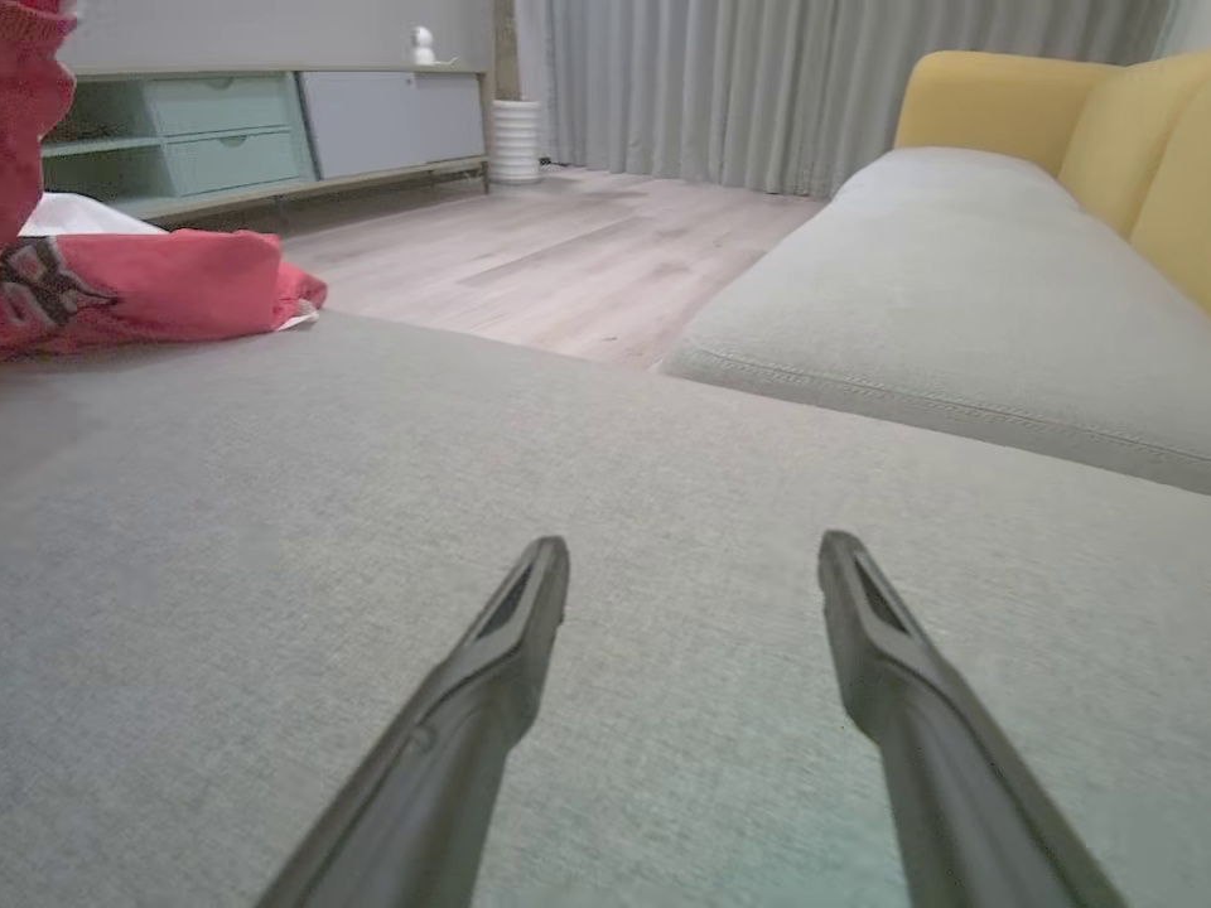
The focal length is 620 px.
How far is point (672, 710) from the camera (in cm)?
16.9
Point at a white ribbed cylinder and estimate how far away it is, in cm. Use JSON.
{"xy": [516, 165], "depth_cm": 307.1}
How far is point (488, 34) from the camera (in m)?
2.905
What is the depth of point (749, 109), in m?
3.285
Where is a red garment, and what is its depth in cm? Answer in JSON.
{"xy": [80, 291], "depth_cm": 34.0}
